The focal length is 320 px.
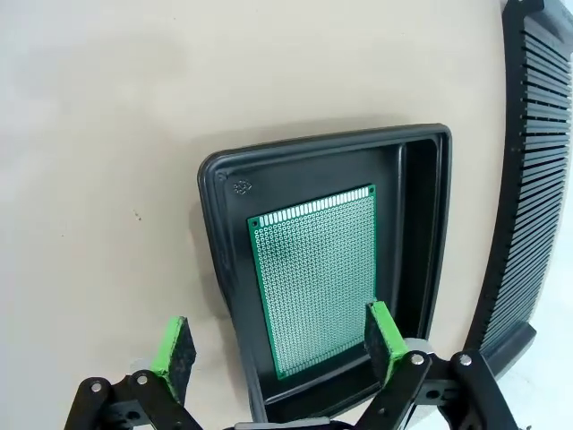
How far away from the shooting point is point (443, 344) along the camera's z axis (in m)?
0.294

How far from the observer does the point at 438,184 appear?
16.9cm

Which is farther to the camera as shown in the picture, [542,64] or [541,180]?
[541,180]

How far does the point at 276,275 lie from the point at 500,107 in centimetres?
24.1

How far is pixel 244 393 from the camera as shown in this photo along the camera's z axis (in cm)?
19.0

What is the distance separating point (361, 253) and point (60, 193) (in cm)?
16.5

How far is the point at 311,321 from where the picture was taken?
19.1cm

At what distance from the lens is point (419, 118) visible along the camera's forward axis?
7.33 inches

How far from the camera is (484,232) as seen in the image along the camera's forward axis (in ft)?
0.868

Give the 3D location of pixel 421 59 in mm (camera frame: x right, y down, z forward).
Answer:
(86, -101, 174)

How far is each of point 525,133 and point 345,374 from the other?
258 mm

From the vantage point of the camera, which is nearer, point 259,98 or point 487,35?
point 259,98

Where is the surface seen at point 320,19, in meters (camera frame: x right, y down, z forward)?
(0.017, -0.100, 0.140)

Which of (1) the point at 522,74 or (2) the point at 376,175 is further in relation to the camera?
(1) the point at 522,74

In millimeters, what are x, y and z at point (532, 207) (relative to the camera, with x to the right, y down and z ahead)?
(257, -12, 268)

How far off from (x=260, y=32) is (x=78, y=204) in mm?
110

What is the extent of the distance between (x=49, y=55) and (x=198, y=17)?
6.6 centimetres

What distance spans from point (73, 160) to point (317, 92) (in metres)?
0.117

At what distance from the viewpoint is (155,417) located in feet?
0.244

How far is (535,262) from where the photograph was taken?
1.052 feet

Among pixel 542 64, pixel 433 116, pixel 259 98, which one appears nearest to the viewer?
pixel 259 98

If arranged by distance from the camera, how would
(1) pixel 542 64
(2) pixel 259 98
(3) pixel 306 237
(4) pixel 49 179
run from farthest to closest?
(1) pixel 542 64, (3) pixel 306 237, (2) pixel 259 98, (4) pixel 49 179

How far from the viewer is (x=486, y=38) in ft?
0.654
